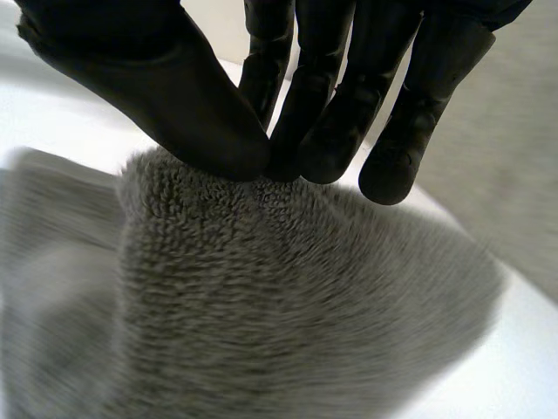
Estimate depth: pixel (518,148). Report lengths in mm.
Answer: 581
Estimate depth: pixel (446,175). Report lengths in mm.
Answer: 670
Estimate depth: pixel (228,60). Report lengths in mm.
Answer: 840
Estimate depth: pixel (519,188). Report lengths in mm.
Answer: 582
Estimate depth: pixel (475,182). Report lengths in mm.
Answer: 632
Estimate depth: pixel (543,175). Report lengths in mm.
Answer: 556
